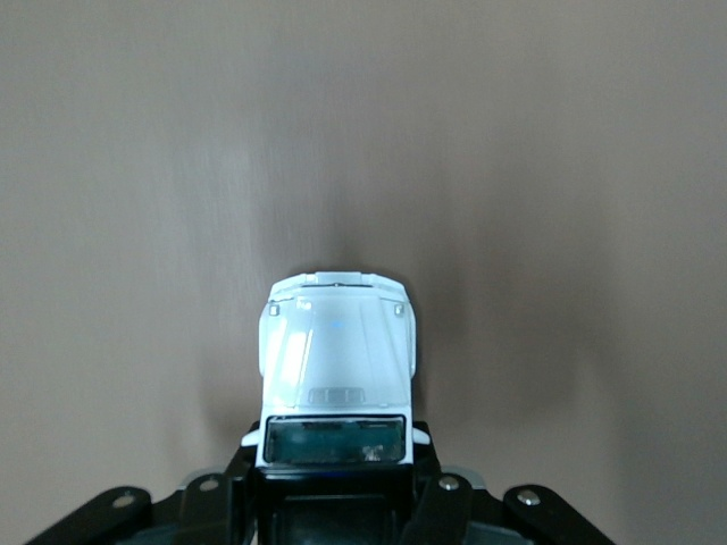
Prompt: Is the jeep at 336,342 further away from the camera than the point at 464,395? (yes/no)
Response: no

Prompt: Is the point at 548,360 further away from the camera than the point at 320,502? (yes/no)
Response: yes

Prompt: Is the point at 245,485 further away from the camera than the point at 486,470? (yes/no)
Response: no

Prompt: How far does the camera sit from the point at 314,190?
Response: Roughly 155 mm from the viewpoint.

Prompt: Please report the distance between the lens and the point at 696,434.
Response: That's 164 mm.

